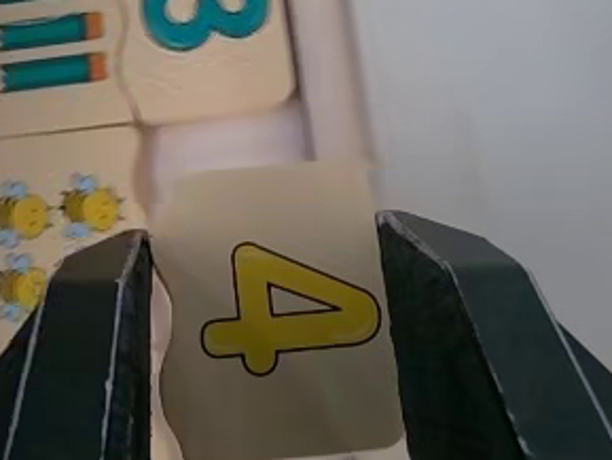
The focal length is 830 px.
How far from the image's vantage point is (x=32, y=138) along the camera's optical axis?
131 mm

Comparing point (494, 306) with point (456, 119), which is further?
point (456, 119)

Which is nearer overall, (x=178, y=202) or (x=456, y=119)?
(x=178, y=202)

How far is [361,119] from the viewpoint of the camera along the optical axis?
0.462 ft

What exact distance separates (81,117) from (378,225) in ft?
0.19

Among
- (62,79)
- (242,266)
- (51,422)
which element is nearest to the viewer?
(51,422)

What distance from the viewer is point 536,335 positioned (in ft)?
0.24

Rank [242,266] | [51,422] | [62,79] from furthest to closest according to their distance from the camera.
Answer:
[62,79], [242,266], [51,422]

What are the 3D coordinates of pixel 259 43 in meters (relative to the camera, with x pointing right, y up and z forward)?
(-0.008, 0.031, 0.138)

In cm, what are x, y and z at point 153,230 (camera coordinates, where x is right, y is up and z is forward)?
(-1.9, 0.0, 10.0)

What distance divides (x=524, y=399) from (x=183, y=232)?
0.154 feet

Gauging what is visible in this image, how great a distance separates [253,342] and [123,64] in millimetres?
60

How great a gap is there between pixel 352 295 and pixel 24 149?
2.49 inches

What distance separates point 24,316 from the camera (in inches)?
5.00

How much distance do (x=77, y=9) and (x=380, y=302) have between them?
7.4cm

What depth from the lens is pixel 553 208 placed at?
0.470 feet

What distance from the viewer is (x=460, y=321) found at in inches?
3.02

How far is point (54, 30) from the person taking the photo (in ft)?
0.44

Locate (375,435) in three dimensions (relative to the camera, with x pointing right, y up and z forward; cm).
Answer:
(0.7, -2.3, 9.6)

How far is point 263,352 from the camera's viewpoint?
0.315ft

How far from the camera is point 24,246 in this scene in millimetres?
128

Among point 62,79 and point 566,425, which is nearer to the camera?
point 566,425
